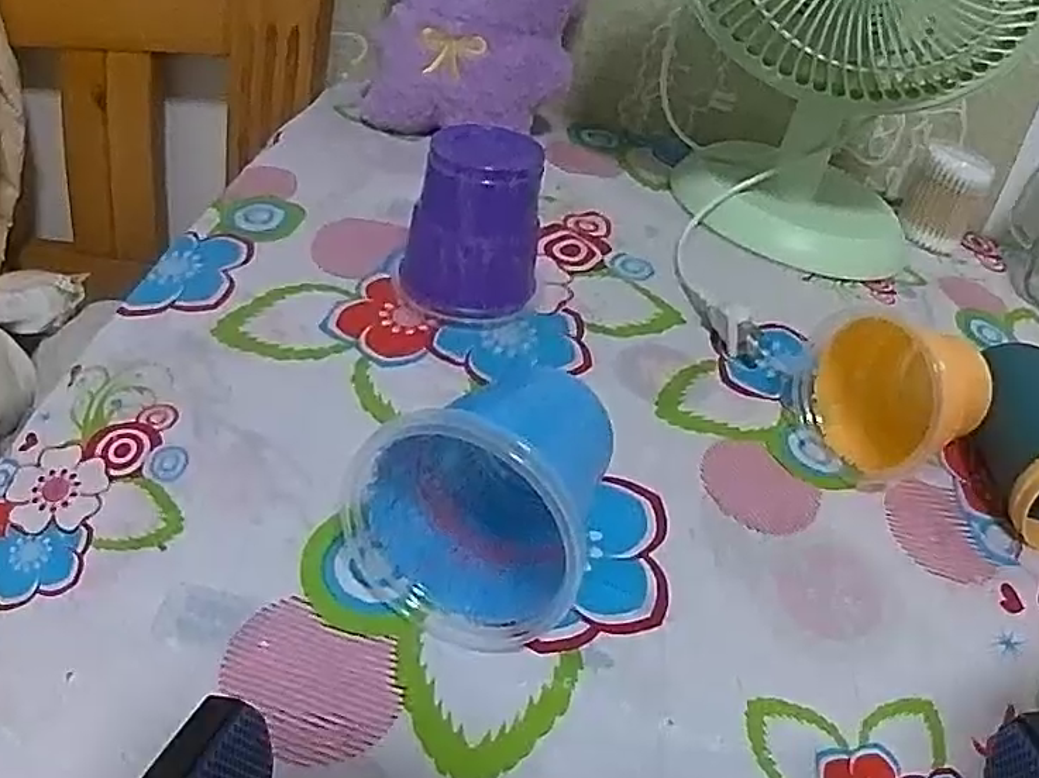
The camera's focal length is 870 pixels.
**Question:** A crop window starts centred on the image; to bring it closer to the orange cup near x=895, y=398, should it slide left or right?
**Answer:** Right.

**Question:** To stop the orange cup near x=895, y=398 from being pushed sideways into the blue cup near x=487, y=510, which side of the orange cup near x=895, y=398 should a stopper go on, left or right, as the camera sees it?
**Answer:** Left.

